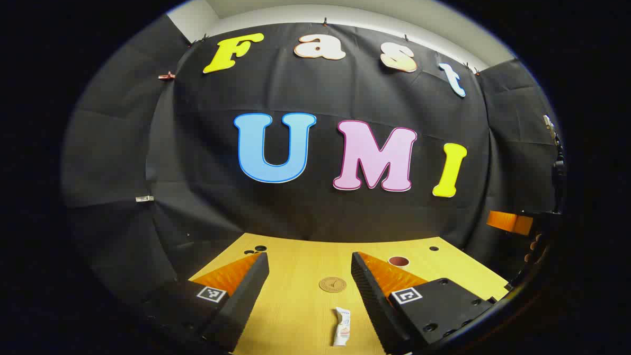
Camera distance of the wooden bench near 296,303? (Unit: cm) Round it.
35 cm
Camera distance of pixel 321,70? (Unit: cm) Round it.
58 cm
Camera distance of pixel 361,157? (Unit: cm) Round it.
63 cm
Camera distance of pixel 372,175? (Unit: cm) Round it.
65 cm
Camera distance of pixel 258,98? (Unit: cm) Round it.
59 cm
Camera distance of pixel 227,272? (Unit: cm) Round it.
10 cm
